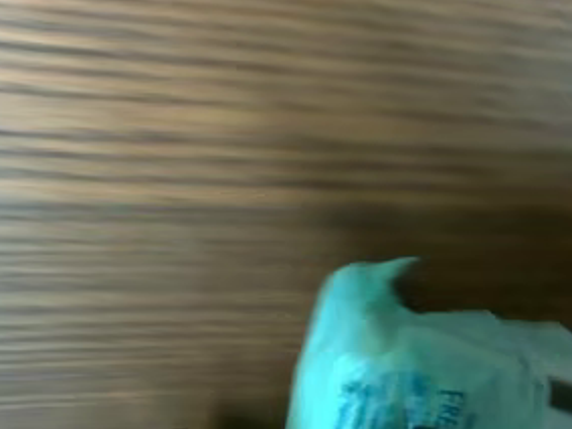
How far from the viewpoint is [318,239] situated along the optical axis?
0.109 metres

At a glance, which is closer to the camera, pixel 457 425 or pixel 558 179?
pixel 457 425

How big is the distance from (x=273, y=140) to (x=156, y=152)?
0.73 inches

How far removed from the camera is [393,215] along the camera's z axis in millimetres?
112

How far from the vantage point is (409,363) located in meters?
0.092

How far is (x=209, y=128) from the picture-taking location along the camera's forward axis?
0.103m

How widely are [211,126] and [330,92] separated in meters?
0.020

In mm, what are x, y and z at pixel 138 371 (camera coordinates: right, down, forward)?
(-24, 25, 106)

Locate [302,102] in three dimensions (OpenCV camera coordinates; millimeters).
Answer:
(3, -18, 106)

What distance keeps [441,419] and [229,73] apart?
6.1cm

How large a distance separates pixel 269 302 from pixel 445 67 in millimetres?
49

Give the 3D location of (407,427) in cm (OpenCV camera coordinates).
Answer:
(1.7, 3.0, 9.1)

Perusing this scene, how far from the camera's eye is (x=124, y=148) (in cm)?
10.1

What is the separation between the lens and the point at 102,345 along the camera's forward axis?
0.340 ft

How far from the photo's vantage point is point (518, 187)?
116mm

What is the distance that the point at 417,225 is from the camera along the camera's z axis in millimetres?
113

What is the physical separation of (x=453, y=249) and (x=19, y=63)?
76mm

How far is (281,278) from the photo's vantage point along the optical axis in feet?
0.357

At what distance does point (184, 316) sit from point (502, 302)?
0.188 ft
